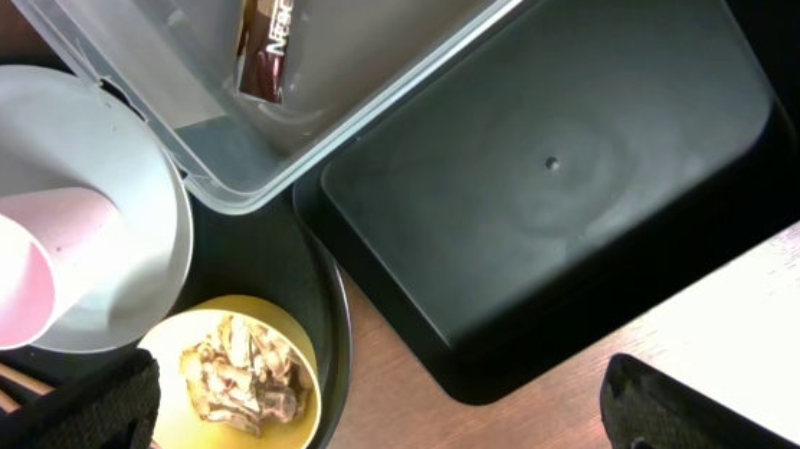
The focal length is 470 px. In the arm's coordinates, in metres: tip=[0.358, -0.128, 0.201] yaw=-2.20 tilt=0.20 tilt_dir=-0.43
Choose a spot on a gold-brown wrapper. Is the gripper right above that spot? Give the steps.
Gold-brown wrapper: pixel (274, 35)
Where the gripper would land: (392, 186)
Gap right in the image ≈ -0.063 m
Gap up in the image ≈ 0.087 m
Image right, in the arm's axes = (cos(yaw), sin(yaw)) = (cos(-2.20), sin(-2.20)) = (-0.589, -0.808)
Image up, in the arm's axes = (-sin(yaw), cos(yaw)) = (0.808, -0.589)
Move = gap right × image right + gap up × image up = -0.063 × (-0.589, -0.808) + 0.087 × (0.808, -0.589) = (0.107, 0.000) m
New position = tip + move = (0.358, -0.128) + (0.107, 0.000) = (0.465, -0.128) m
Distance to move = √(0.107² + 0.000²) = 0.107 m
Lined up (within 0.02 m)? 0.107 ≥ 0.02, so no
